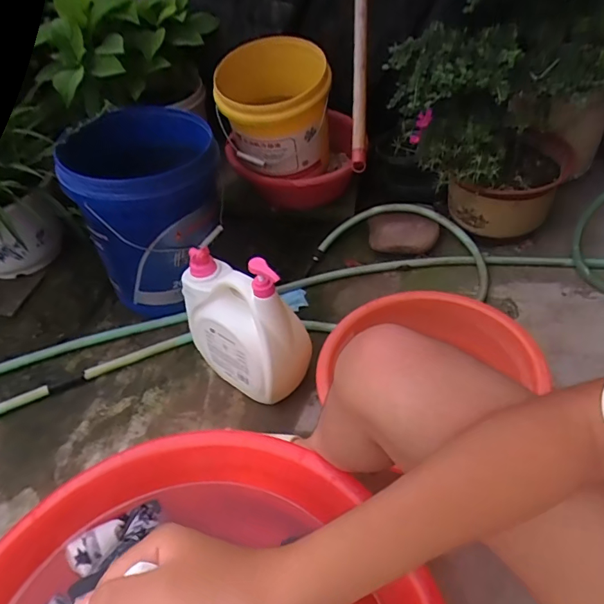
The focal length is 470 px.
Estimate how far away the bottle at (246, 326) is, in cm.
84.8
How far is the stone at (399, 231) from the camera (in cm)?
115.1
